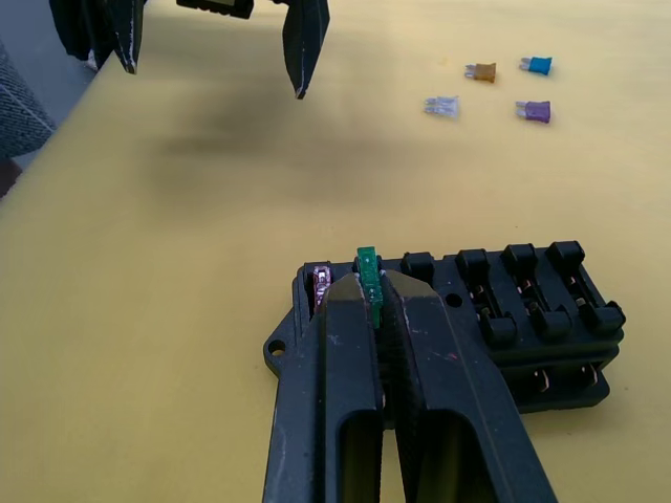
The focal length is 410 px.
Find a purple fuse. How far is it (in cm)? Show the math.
Location: (535, 110)
Opposite edges: (516, 112), (549, 112)
Apparent size = 549 - 516 = 33 px
Actual size ≈ 1.9 cm
Depth = focal length * actual size / apparent size = 410 * 1.9 / 33 = 23.6 cm
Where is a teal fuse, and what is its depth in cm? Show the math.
Location: (539, 65)
Opposite edges: (520, 64), (550, 66)
Apparent size = sqrt((550 - 520)^2 + (66 - 64)^2) = 30 px
Actual size ≈ 2.0 cm
Depth = focal length * actual size / apparent size = 410 * 2.0 / 30 = 27.3 cm
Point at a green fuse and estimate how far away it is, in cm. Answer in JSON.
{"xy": [369, 277], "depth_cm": 9.9}
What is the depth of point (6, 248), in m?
0.157
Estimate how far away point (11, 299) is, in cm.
14.3
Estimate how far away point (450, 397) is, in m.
0.060
